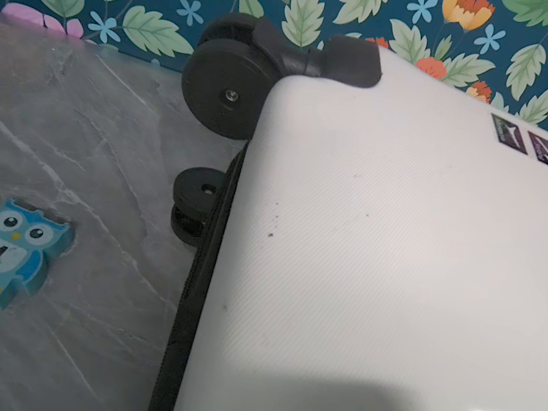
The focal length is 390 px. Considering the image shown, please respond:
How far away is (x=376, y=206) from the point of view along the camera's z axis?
0.141m

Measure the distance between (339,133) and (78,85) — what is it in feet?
1.187

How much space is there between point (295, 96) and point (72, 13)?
16.64 inches

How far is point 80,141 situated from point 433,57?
1.296 feet

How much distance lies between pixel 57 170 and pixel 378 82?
296 millimetres

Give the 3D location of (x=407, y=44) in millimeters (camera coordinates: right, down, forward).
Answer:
(163, -179, 469)

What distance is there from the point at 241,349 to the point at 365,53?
0.161 m

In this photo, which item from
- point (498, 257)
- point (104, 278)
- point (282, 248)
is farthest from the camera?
point (104, 278)

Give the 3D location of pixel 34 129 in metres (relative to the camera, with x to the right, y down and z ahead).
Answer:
(-0.205, -0.059, 0.396)

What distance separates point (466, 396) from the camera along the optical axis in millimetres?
104

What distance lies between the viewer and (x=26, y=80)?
428 mm

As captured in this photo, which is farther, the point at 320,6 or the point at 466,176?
the point at 320,6

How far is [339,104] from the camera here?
175mm

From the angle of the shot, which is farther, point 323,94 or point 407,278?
point 323,94

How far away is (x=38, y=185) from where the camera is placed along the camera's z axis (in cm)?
36.2

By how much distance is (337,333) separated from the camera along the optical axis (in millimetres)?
108

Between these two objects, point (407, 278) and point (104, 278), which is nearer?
point (407, 278)

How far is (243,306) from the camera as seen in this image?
107mm

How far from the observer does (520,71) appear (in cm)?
47.1

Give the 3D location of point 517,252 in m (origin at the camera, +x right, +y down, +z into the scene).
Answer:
(0.101, 0.018, 0.146)

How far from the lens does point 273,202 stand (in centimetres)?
13.2

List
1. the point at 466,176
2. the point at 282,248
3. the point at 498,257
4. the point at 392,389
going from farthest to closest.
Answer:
1. the point at 466,176
2. the point at 498,257
3. the point at 282,248
4. the point at 392,389

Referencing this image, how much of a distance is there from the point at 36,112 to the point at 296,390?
1.305 feet
